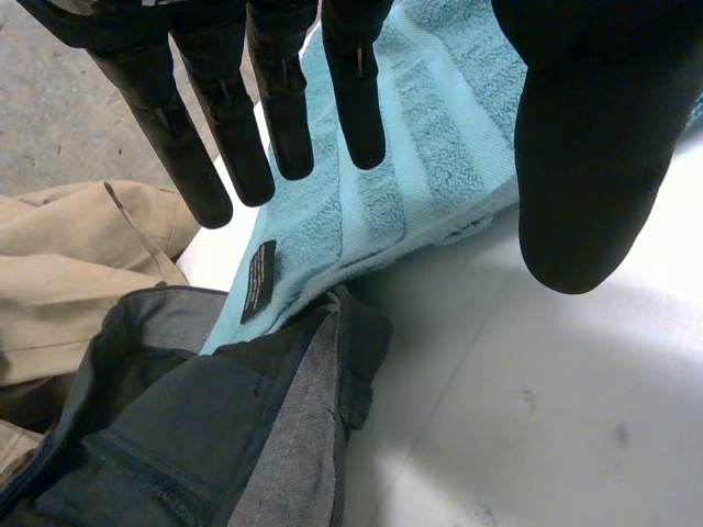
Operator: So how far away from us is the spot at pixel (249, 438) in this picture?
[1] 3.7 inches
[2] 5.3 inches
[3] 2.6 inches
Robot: [2]
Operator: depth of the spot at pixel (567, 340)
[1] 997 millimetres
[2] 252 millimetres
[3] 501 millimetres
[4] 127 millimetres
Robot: [4]
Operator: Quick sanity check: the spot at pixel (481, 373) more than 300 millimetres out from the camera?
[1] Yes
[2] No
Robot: [2]
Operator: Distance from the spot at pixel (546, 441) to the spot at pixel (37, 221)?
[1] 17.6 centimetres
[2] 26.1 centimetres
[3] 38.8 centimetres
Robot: [3]
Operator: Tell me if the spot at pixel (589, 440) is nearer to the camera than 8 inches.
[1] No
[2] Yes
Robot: [2]
